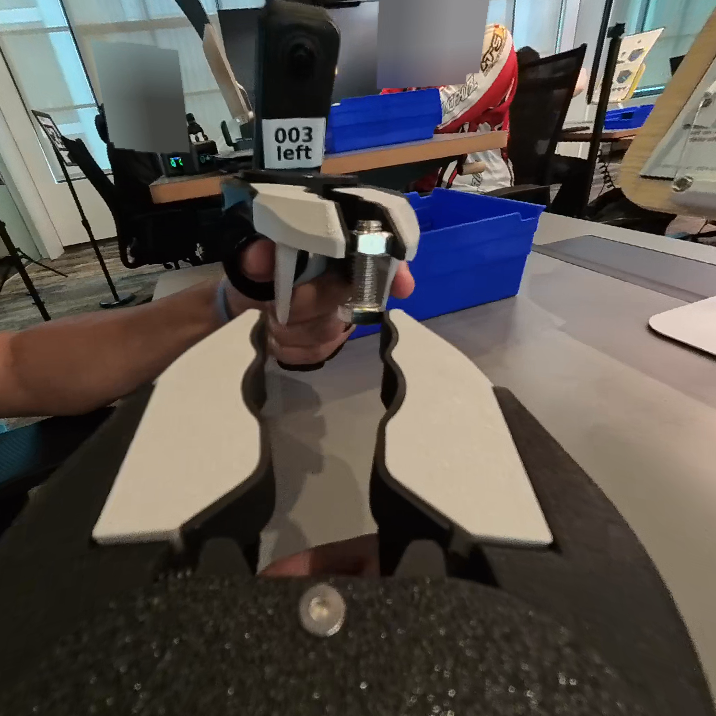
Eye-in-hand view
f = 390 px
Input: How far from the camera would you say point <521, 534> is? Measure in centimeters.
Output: 6.6 centimeters
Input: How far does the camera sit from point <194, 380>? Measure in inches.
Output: 3.5 inches
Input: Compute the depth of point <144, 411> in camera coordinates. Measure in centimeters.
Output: 8.1 centimeters
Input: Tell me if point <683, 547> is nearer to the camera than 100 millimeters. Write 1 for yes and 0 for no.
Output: 0
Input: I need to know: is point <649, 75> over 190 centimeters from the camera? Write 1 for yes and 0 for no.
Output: 1
